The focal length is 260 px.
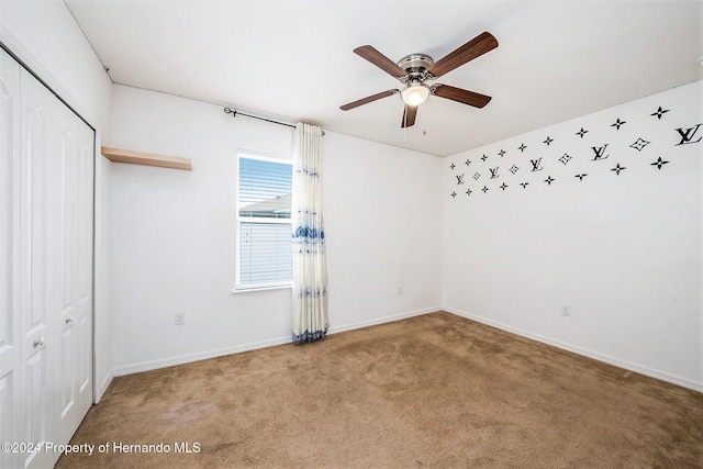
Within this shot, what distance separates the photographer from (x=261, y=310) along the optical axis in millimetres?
2949

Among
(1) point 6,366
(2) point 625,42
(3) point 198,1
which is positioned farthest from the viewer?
(2) point 625,42

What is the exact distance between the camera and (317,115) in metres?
2.95

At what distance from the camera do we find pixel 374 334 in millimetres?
3371

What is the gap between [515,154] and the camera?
3.46 metres

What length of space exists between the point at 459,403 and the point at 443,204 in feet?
10.3

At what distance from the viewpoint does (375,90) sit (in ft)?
7.94

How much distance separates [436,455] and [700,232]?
289 cm

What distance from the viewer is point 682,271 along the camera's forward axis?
2309 mm

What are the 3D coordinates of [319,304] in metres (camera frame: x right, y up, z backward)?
(-0.39, -0.85, -3.14)

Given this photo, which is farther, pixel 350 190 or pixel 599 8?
pixel 350 190

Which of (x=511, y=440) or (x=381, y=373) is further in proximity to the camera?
(x=381, y=373)

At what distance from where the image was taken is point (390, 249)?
3895 millimetres

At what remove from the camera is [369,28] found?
1685 millimetres

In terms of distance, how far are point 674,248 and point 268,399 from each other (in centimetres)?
376

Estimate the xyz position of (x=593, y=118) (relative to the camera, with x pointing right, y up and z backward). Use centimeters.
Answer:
(259, 125, -279)

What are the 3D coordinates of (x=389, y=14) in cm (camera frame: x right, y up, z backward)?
(23, 134, -159)

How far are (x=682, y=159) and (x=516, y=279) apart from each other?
186 centimetres

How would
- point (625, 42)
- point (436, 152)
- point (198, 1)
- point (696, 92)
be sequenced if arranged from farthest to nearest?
point (436, 152), point (696, 92), point (625, 42), point (198, 1)

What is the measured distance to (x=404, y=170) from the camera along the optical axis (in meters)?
4.04

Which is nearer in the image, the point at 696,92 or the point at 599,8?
the point at 599,8

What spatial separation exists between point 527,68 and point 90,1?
9.78 ft

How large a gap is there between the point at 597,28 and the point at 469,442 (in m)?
2.76
